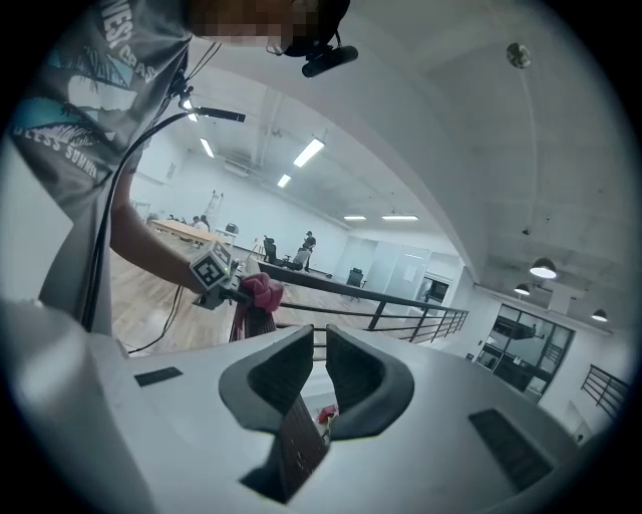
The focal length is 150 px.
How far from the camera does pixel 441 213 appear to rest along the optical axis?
1612 millimetres

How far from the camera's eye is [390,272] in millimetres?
5204

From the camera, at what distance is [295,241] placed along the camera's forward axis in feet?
22.476

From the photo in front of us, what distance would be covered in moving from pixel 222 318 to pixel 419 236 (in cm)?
575.5

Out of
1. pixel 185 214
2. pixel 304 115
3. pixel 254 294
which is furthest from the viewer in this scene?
pixel 185 214

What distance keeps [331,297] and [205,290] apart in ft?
14.079

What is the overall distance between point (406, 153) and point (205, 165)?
22.895 feet

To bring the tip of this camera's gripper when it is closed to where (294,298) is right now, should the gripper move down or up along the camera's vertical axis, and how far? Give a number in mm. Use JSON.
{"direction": "down", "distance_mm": 933}

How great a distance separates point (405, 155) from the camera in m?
1.095

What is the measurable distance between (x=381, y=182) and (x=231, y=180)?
564.0 cm

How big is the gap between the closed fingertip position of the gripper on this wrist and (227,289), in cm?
27.9

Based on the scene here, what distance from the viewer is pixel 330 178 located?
4.957 m

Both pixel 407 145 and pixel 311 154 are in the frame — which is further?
pixel 311 154

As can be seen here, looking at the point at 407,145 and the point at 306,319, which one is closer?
the point at 407,145

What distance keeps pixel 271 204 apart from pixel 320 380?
636.2 centimetres

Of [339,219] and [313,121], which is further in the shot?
[339,219]

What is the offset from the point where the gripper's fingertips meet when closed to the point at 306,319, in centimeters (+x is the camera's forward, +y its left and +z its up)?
(239.4, 25.9, -108.2)

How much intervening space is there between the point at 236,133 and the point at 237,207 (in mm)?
2938

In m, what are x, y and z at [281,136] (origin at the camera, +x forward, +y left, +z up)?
(2.328, 0.743, 2.179)

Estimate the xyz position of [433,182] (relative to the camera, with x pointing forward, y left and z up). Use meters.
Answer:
(1.350, -1.231, 0.793)

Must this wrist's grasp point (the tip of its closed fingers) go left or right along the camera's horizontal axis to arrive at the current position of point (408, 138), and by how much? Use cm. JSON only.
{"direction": "right", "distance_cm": 80.5}

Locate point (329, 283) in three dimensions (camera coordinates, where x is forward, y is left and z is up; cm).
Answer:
(110.3, -5.7, -21.6)

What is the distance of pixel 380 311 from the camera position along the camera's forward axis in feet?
4.921

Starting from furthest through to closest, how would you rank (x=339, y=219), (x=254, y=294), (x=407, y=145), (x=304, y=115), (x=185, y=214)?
(x=339, y=219), (x=185, y=214), (x=304, y=115), (x=407, y=145), (x=254, y=294)

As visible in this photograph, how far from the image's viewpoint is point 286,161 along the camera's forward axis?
14.790ft

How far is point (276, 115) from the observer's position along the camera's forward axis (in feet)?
8.561

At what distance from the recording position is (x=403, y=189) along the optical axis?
3922 mm
